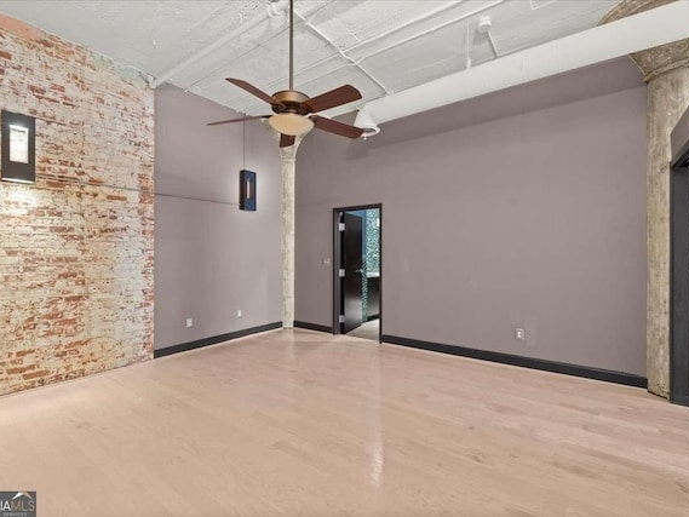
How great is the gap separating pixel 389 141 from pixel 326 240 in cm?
202

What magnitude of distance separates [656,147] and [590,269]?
4.43ft

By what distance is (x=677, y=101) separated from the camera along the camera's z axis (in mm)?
3160

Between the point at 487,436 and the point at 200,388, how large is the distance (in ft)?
9.29

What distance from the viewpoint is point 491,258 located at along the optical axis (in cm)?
445

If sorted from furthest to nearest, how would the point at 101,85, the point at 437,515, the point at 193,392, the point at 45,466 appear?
the point at 101,85 > the point at 193,392 > the point at 45,466 > the point at 437,515

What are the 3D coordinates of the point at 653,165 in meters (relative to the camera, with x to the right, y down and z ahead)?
(3.07, -0.93, 3.33)

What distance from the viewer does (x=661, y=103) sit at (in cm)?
325

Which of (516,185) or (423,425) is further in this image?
(516,185)

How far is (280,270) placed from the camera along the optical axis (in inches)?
257

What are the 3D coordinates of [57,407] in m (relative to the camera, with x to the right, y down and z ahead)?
(-2.68, 1.39, 3.16)

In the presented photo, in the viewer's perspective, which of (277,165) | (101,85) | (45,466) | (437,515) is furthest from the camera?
(277,165)

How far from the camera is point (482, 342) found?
4506 millimetres

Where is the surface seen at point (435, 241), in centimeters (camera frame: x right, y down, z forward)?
(133, -25, 493)

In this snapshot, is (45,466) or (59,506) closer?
(59,506)

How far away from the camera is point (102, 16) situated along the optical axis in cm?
340

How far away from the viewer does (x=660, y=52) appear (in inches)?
123

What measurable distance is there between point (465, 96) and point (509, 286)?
2364 millimetres

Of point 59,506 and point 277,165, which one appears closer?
point 59,506

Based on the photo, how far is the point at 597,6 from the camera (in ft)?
10.5

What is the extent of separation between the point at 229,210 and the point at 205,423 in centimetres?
362

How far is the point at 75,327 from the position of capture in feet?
12.8

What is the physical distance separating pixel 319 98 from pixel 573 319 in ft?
12.2
